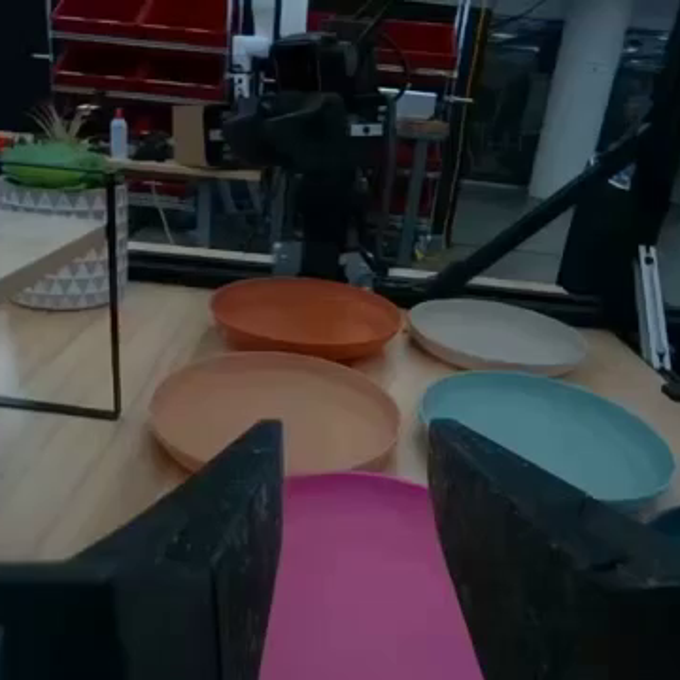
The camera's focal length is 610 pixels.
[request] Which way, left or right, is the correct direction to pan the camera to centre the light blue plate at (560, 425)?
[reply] right
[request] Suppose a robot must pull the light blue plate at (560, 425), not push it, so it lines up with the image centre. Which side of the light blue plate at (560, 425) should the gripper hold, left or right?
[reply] left
